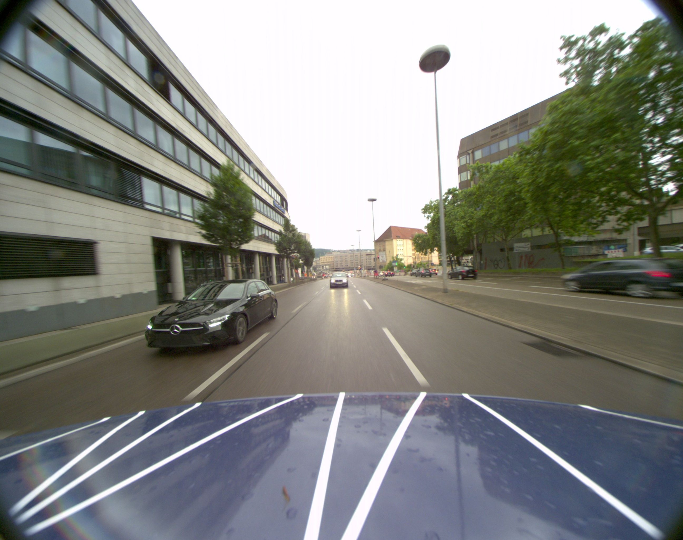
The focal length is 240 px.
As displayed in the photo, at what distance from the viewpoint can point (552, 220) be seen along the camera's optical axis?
961 inches

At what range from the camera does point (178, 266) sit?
16.0m

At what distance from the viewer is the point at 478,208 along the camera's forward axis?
36390mm

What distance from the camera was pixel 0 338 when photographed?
286 inches

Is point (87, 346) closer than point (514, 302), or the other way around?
point (87, 346)

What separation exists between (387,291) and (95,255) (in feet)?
49.9

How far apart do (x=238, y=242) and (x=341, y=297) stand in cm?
684

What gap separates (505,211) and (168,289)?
33.1 m

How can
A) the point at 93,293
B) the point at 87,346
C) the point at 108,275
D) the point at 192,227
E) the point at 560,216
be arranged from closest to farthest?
the point at 87,346 < the point at 93,293 < the point at 108,275 < the point at 192,227 < the point at 560,216

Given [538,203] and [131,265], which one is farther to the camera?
[538,203]

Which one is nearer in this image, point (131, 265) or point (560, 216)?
point (131, 265)

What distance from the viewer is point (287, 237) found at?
27.5 metres

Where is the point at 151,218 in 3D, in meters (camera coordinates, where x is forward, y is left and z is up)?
(13.32, 10.60, 2.99)

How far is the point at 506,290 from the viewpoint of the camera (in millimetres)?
13351

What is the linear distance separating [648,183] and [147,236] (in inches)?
1289

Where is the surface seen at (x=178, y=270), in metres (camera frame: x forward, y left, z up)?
(16.03, 10.96, 0.14)

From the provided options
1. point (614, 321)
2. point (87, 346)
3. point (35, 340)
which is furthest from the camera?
point (35, 340)

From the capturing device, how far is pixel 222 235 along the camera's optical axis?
12.7 metres

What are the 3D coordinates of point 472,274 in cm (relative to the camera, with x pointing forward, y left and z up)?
(2420, -1310, -17)

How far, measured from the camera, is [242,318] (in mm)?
5533

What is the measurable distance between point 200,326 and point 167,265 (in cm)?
1470

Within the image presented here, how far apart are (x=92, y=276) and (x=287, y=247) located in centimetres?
1796

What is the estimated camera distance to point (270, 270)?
3855cm
